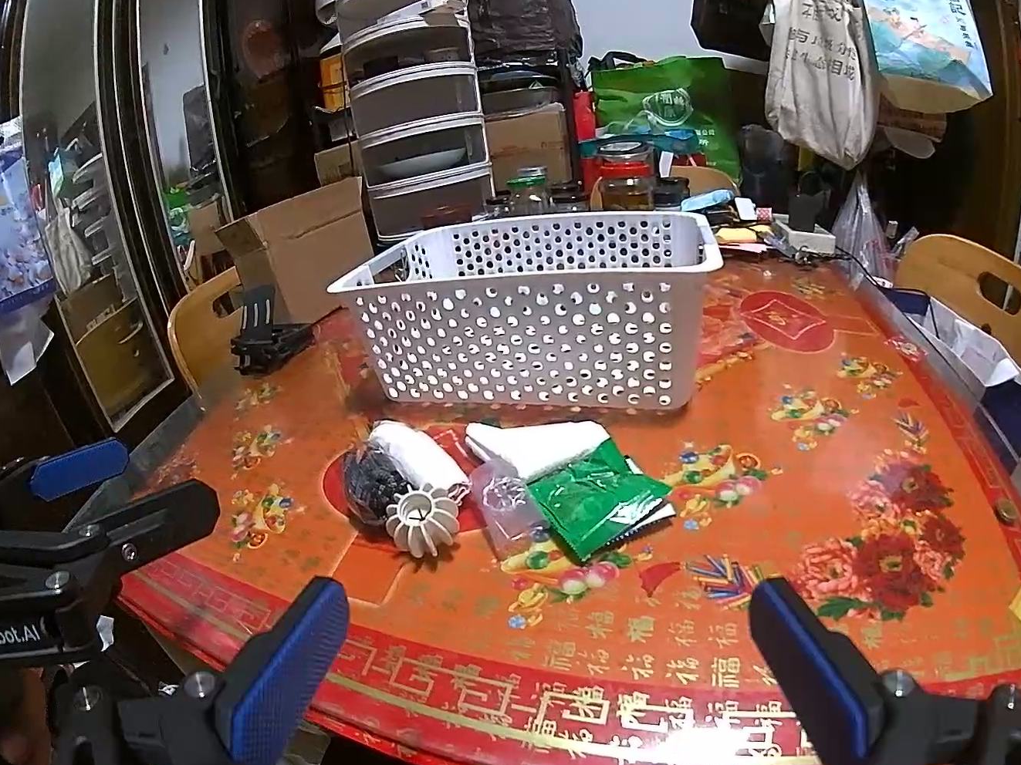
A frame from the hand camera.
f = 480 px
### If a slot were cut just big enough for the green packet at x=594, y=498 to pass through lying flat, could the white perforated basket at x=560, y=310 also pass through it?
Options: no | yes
no

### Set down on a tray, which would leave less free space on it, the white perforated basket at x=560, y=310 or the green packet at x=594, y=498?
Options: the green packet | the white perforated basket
the white perforated basket

